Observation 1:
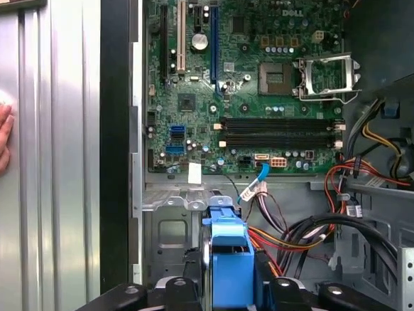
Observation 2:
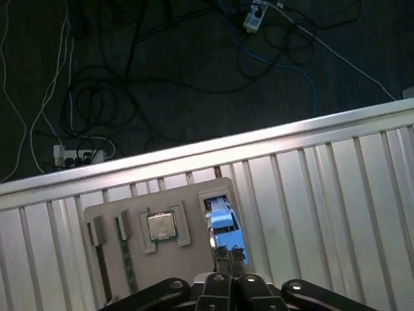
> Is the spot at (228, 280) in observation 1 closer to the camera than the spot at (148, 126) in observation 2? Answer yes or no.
Yes.
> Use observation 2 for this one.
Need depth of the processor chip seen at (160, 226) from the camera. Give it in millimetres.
Roughly 332 millimeters.
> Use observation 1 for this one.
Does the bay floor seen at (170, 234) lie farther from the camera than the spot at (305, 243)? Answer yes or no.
Yes.
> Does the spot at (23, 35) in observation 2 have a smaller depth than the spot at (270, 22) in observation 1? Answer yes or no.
No.
